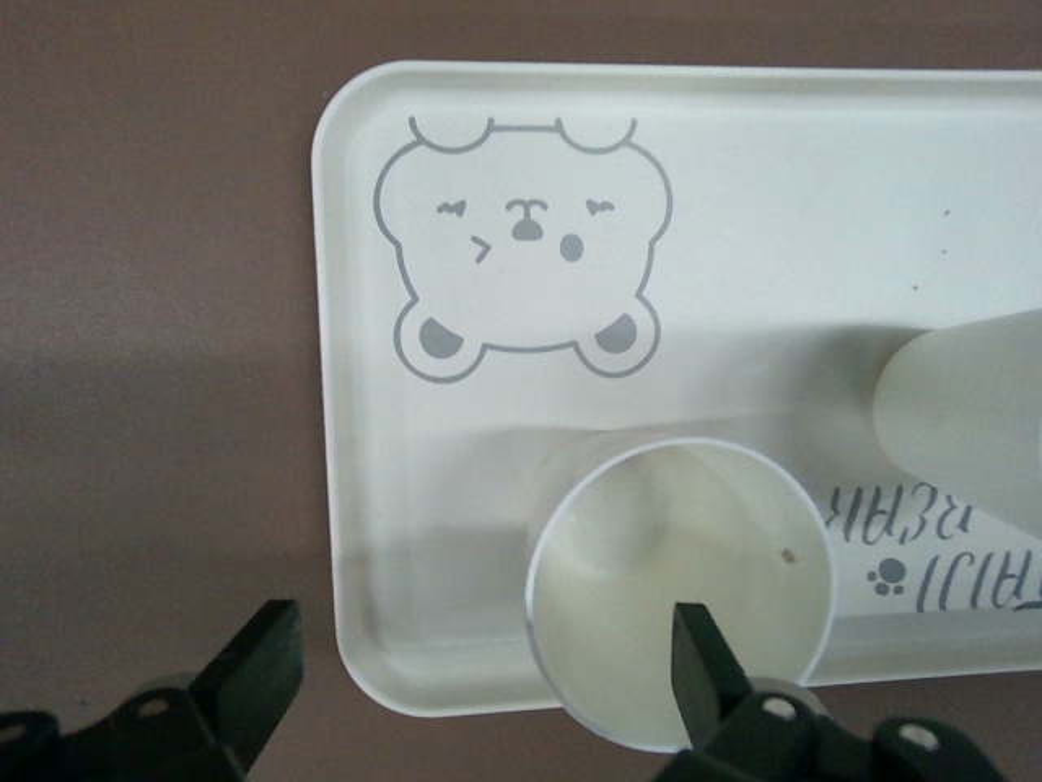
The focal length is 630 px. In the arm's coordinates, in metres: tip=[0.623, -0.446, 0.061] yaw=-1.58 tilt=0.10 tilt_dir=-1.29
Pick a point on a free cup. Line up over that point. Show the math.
Free cup: pixel (959, 417)
Going straight down, the gripper lands at: (480, 560)
Gap right in the picture ≈ 0.144 m
Gap up in the picture ≈ 0.053 m
Picture right, in the arm's axes = (cos(yaw), sin(yaw)) = (cos(-1.58), sin(-1.58)) = (-0.009, -1.000)
Picture up, in the arm's axes = (-sin(yaw), cos(yaw)) = (1.000, -0.009)
Move = gap right · picture right + gap up · picture up = 0.144 · (-0.009, -1.000) + 0.053 · (1.000, -0.009) = (0.052, -0.144) m
New position = tip + move = (0.623, -0.446) + (0.052, -0.144) = (0.675, -0.590) m
Distance to move = √(0.052² + (-0.144)²) = 0.153 m
Lined up already (within 0.02 m)? 0.153 ≥ 0.02, so no
